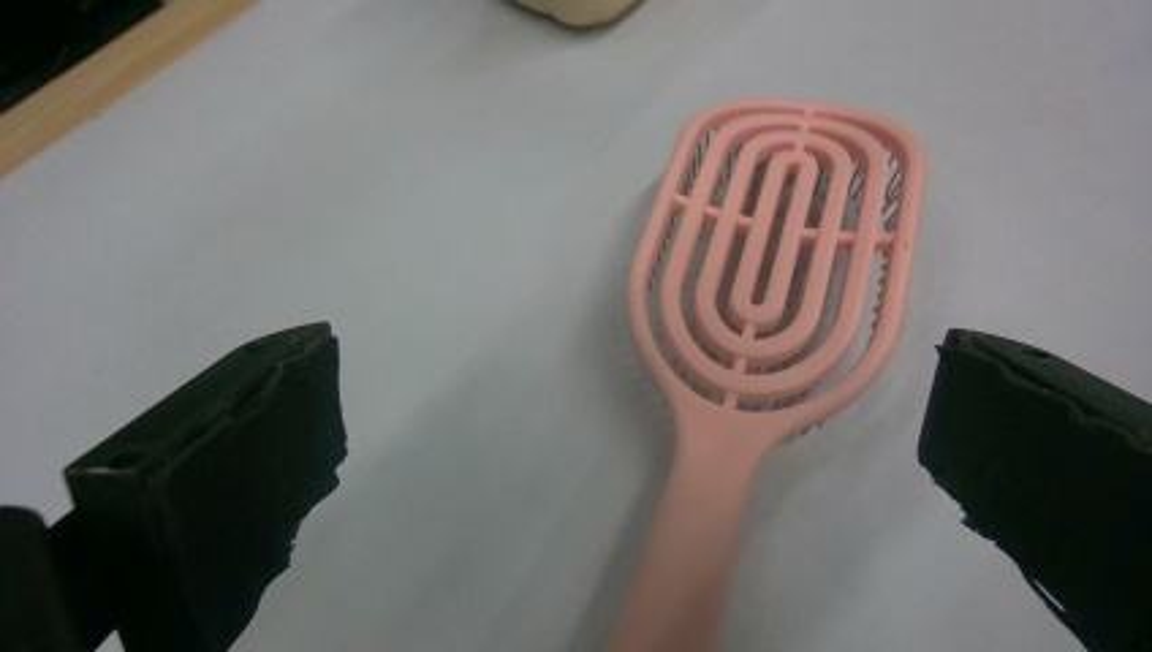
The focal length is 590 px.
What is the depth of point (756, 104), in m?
0.20
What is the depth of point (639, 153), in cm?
23.3
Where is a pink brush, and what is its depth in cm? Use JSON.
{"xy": [772, 264], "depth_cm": 16.9}
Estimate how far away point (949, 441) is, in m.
0.08
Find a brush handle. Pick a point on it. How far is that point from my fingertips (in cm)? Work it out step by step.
Where the fingertips would meet: pixel (626, 365), depth: about 11.4 cm
Brush handle: pixel (669, 620), depth: about 13.5 cm
Ahead = object depth - fingertip depth = 13.5 - 11.4 = 2.1 cm
Right of the fingertips: about 1.2 cm
Down from the fingertips: about 6.0 cm
Total distance = sqrt(ahead^2 + right^2 + down^2) = sqrt(2.1^2 + 1.2^2 + 6.0^2) = 6.5 cm
